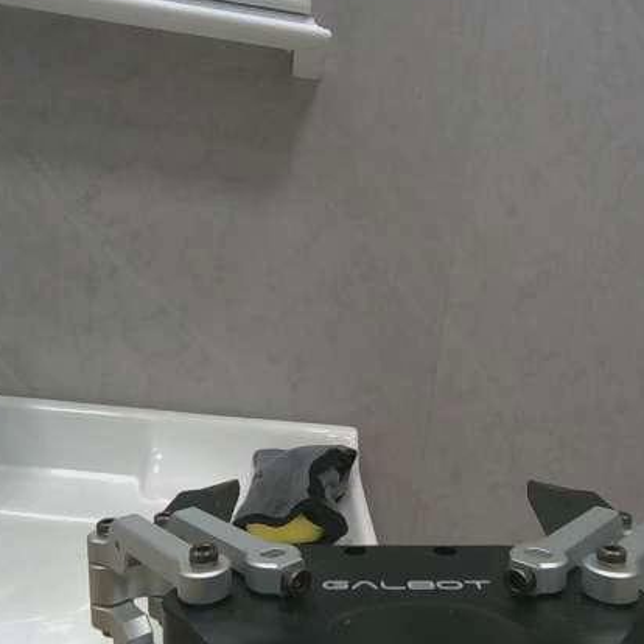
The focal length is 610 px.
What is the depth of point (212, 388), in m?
0.65
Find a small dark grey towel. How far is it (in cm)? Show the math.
Location: (302, 479)
Edge pixels: (253, 479), (342, 496)
Span in pixels = √((342 - 253)² + (496 - 479)²) = 91 px
True span ≈ 8.2 cm
Distance = focal length · true span / span in pixels = 610 · 8.2 / 91 = 55.0 cm
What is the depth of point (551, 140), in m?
0.62
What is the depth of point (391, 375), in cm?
67.2
